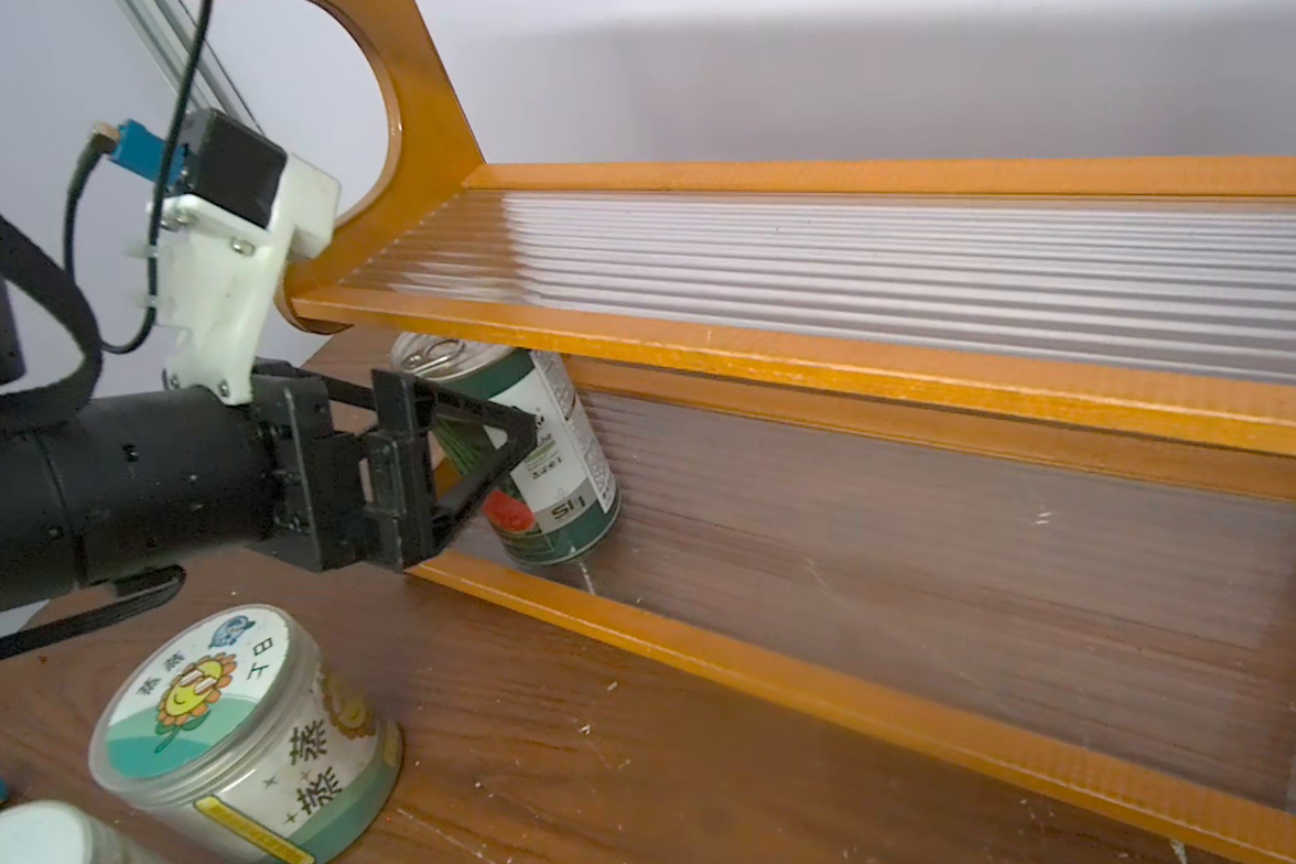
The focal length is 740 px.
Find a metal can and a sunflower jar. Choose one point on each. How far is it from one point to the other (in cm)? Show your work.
Metal can: at (538, 460), depth ~ 37.2 cm
Sunflower jar: at (247, 742), depth ~ 29.2 cm
Gap across the image ~ 14.3 cm
Depth gap = 37.2 - 29.2 = 8.0 cm
Total distance = sqrt(gap across the image**2 + depth gap**2) = sqrt(14.3**2 + 8.0**2) = 16.4 cm
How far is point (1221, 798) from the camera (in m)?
0.262
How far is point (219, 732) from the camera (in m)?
0.286
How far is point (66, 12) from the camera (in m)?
0.571
